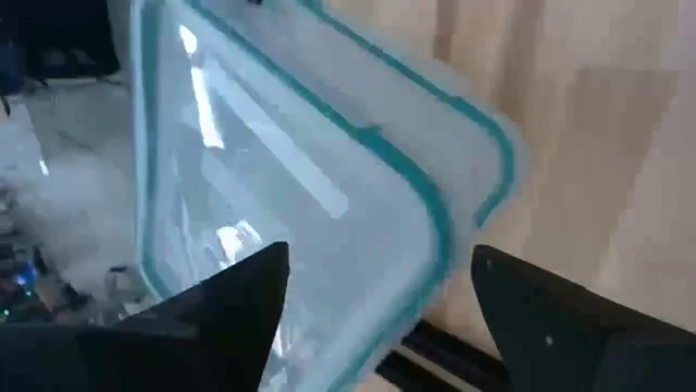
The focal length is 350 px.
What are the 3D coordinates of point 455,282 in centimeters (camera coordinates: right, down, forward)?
(8.3, 6.6, 27.9)

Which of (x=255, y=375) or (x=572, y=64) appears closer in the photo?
(x=255, y=375)

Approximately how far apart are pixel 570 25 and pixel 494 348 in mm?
228

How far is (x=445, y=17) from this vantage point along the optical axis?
21.9 centimetres

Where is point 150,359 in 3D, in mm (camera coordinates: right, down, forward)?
(-22, 18, 38)

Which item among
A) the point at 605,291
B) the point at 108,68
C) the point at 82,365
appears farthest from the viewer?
the point at 108,68

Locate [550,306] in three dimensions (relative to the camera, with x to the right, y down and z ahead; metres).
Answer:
(0.040, 0.021, 0.069)

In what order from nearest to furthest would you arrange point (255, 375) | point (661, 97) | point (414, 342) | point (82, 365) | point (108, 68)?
point (82, 365) → point (255, 375) → point (661, 97) → point (414, 342) → point (108, 68)

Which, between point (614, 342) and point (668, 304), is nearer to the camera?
point (614, 342)

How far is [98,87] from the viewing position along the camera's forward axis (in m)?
2.60

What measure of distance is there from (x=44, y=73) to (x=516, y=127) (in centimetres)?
311.4

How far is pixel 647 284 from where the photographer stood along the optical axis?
19.9 cm

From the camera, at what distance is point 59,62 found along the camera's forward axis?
7.550 ft

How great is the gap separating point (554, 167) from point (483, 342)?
5.97 inches

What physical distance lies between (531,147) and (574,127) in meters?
0.03

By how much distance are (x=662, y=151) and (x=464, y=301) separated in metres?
0.16

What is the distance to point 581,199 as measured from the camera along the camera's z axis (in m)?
0.21

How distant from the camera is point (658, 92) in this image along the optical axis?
17.0 cm

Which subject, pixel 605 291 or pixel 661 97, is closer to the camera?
pixel 661 97

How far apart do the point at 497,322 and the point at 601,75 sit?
0.529 feet

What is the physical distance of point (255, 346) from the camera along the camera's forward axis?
0.07 m

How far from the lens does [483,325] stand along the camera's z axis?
0.902ft

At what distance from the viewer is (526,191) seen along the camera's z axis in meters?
0.22
